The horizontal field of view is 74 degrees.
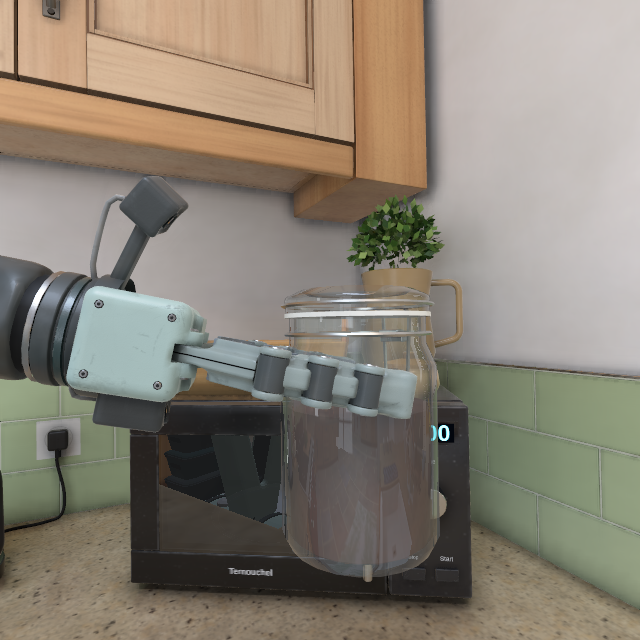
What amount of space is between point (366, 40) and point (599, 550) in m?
0.971

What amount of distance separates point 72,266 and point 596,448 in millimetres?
1017

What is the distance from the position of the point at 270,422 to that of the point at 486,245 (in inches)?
20.42

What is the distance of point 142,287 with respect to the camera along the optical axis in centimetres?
95.9

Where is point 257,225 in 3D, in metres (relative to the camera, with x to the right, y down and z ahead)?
(-0.160, -0.242, 1.080)

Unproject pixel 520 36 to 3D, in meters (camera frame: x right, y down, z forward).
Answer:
(0.345, -0.488, 0.726)

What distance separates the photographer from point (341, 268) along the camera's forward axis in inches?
46.62

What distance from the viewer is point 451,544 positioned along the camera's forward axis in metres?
0.569

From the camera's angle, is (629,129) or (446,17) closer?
(629,129)

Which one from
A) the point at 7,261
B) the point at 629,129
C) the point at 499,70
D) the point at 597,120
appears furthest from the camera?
the point at 499,70

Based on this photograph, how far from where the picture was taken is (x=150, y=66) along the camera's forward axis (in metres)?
0.666

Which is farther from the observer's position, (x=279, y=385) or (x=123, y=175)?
(x=123, y=175)

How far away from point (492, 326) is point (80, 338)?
0.727 meters

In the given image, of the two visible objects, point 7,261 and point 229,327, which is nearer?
point 7,261

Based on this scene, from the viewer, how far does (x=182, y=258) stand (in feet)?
3.276

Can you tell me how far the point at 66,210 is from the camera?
0.898 meters

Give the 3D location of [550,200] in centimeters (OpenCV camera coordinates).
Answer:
(37.1, -19.2, 67.8)

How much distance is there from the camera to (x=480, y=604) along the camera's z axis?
0.576 metres

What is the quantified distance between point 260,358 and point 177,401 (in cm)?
49.8

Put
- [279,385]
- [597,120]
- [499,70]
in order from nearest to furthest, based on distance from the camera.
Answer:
[279,385] → [597,120] → [499,70]

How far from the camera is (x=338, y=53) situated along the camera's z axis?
2.674 ft

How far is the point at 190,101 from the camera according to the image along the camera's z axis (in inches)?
27.24

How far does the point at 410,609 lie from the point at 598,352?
1.464 ft
